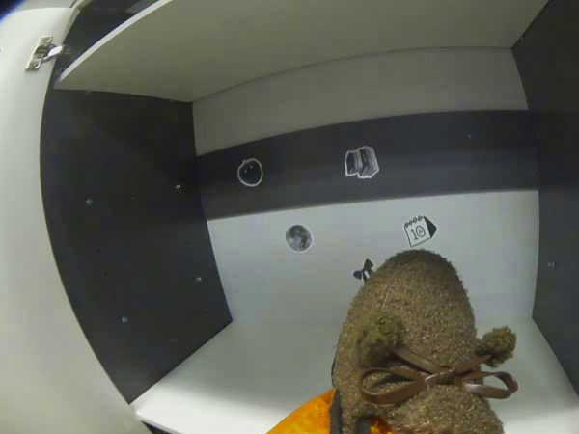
(1) Checking: how far is the bow located at (427, 381) from the spot at (473, 41)? Roughly is fine.
Solution: 17 inches.
(2) How much distance separates the camera from the bow located at (427, 381)? Roughly is fine.
Solution: 4 inches.
(3) Does the camera see the spot at (473, 41) from a shorter distance than the spot at (502, 413)? (yes/no)
Solution: No.
